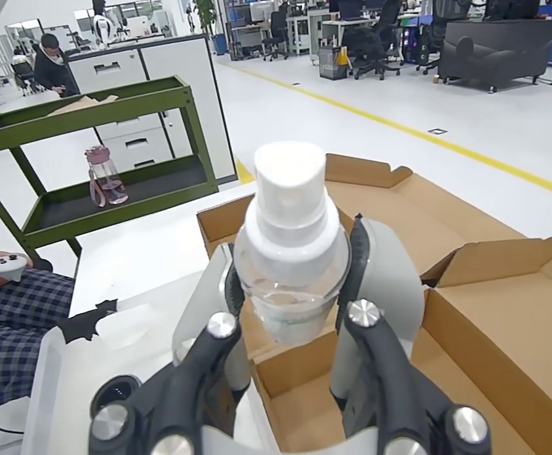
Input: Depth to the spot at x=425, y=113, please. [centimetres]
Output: 282.4
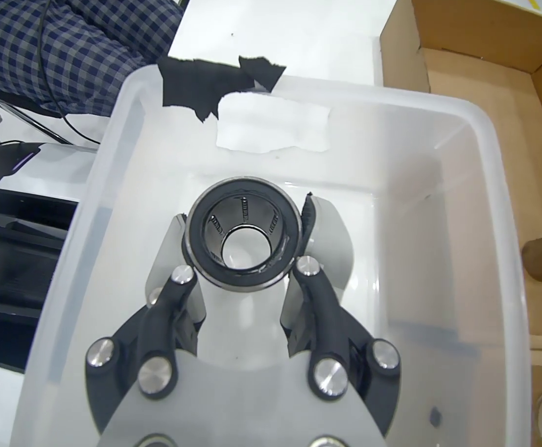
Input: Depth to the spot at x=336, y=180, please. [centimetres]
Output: 20.6
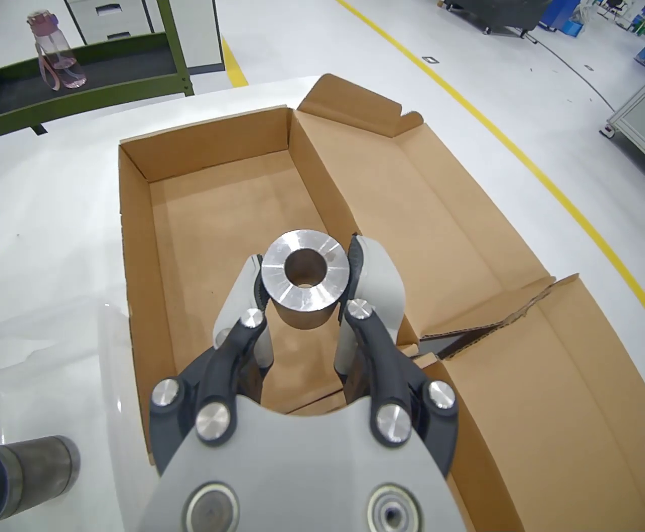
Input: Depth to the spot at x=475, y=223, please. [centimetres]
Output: 34.2
